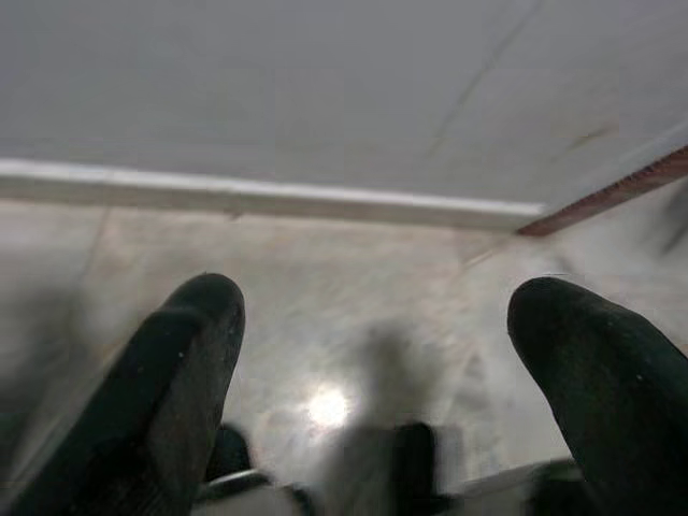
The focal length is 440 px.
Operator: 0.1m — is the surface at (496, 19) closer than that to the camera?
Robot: no
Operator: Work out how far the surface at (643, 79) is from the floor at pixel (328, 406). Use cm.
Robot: 55.0cm
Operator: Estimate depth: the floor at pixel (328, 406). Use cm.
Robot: 64.1cm
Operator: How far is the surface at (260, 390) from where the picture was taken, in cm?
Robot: 62.2cm
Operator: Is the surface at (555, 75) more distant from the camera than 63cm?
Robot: no
